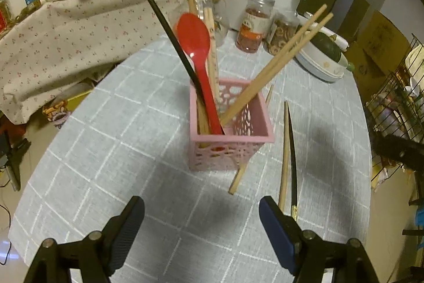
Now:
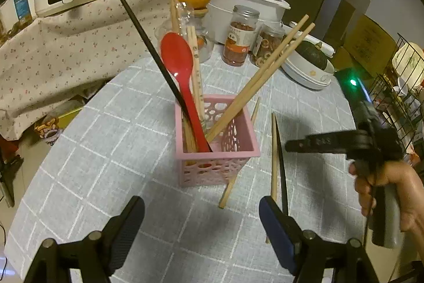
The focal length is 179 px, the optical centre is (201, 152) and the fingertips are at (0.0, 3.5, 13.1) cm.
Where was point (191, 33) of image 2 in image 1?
[208, 15]
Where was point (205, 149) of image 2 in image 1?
[219, 132]
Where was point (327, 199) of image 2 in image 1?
[336, 192]
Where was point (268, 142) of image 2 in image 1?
[280, 131]
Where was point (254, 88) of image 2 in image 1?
[269, 74]
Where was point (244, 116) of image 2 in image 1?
[259, 101]
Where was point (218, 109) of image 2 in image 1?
[233, 93]
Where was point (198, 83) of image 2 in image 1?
[214, 65]
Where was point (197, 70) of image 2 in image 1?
[213, 52]
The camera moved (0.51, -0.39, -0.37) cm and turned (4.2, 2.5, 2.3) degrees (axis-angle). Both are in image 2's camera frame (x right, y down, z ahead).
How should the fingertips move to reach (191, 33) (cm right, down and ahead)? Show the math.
In image 1: (208, 15)
Lens distortion: too large to triangulate
Depth ~ 14.1 cm
Right of the camera ~ -0.9 cm
Down from the camera ~ -11.1 cm
From the fingertips = (right, down, depth) - fingertips = (-0.9, -11.1, 14.1) - (0.0, 3.5, 13.1) = (-0.9, -14.6, 1.0) cm
Between the fingers? no
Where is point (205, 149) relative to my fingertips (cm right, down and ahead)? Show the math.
In image 1: (219, 132)
Lens distortion: small
Without the rotation = (219, 132) rotated by (-4.2, -2.5, -2.3) degrees = (211, 145)
Shift in x = 211 - 205 = 6 px, too small to triangulate
Depth ~ 19.1 cm
Right of the camera = (x - centre x) * depth / focal length = (205 - 201) * 19.1 / 179 = 0.4 cm
Down from the camera = (y - centre y) * depth / focal length = (149 - 152) * 19.1 / 179 = -0.3 cm
From the fingertips = (right, down, depth) - fingertips = (0.4, -0.3, 19.1) - (0.0, 3.5, 13.1) = (0.4, -3.8, 6.0) cm
Between the fingers? no
